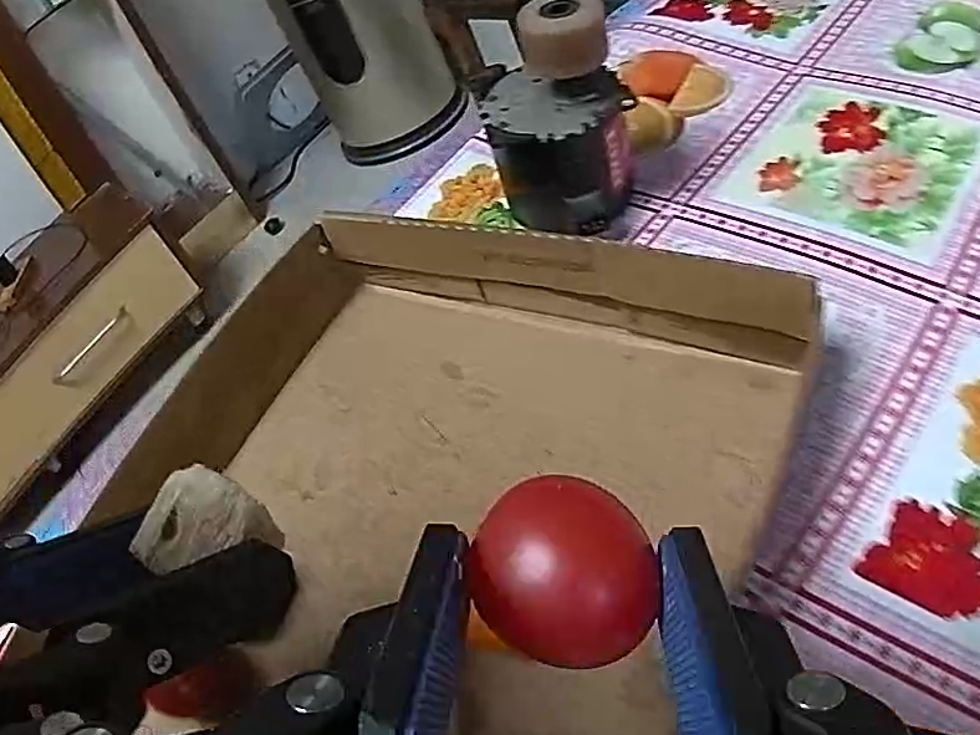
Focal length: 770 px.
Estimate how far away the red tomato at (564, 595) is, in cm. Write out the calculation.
Actual span ≈ 3.0 cm
Endpoints: (564, 476), (564, 667)
Span in pixels = 667 − 476 = 191 px
Distance = focal length × actual span ÷ span in pixels = 770 × 3.0 ÷ 191 = 12.1 cm
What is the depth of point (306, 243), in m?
0.301
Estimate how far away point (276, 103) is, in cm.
204.6
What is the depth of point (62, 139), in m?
1.585
